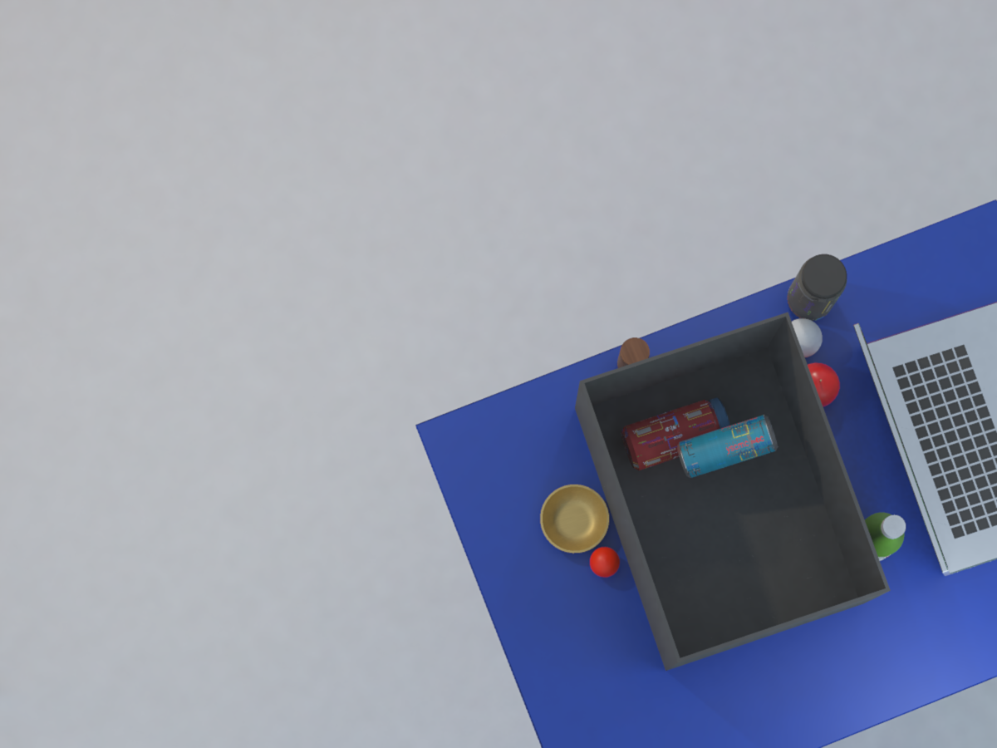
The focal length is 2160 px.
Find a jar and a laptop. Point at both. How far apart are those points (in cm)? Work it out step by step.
Jar: pixel (817, 287), depth ~ 301.7 cm
Laptop: pixel (945, 427), depth ~ 312.1 cm
Difference in the image plane ~ 28.3 cm
Depth difference = 312.1 - 301.7 = 10.4 cm
Distance = sqrt(difference in the image plane**2 + depth difference**2) = sqrt(28.3**2 + 10.4**2) = 30.2 cm
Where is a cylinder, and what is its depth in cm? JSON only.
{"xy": [632, 351], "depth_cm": 306.7}
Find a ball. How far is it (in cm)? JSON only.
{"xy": [604, 562], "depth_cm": 305.7}
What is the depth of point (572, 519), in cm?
310.7
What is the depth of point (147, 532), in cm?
398.5
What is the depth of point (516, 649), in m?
3.08
